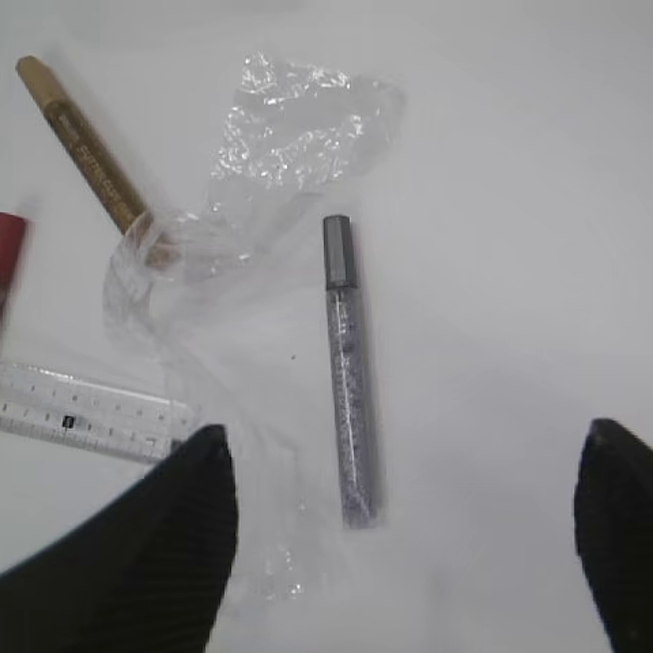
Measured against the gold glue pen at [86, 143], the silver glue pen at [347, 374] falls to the right in the image.
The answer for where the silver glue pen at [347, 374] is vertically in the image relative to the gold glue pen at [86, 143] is down.
